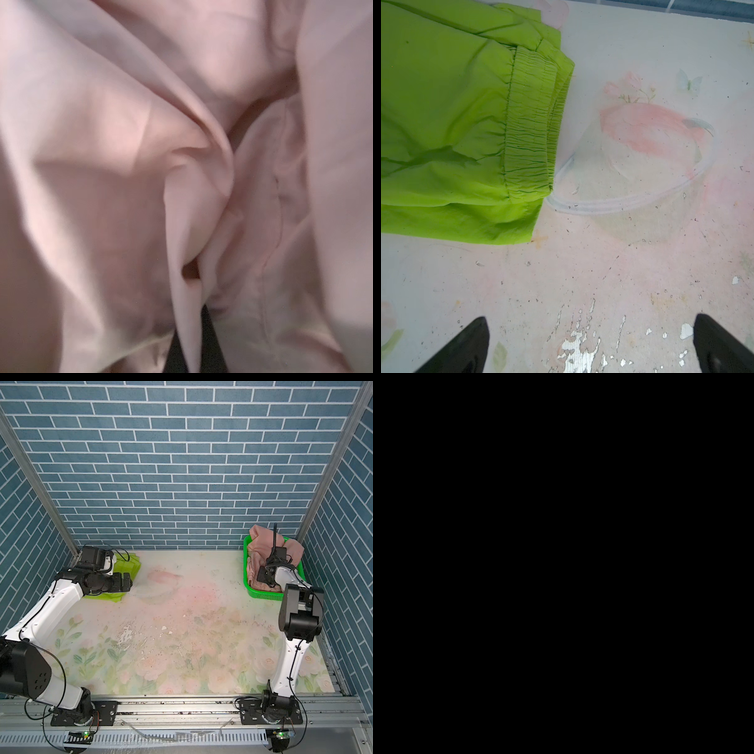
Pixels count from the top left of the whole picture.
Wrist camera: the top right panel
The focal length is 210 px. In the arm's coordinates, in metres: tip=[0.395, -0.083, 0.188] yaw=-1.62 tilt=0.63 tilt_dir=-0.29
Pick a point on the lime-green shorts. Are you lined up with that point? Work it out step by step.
Lime-green shorts: at (412, 113)
Spot straight below the gripper: (564, 265)
Offset right in the image ≈ -0.172 m
Offset up in the image ≈ 0.165 m
Image right, in the arm's axes = (cos(yaw), sin(yaw)) = (cos(-1.62), sin(-1.62)) = (-0.049, -0.999)
Image up, in the arm's axes = (-sin(yaw), cos(yaw)) = (0.999, -0.049)
Move = offset right × image right + offset up × image up = -0.172 × (-0.049, -0.999) + 0.165 × (0.999, -0.049) = (0.173, 0.164) m
Target = tip + move = (0.395, -0.083) + (0.173, 0.164) = (0.568, 0.081) m
Length of the move = √(0.173² + 0.164²) = 0.238 m
Lined up (within 0.02 m)? 0.238 ≥ 0.02, so no
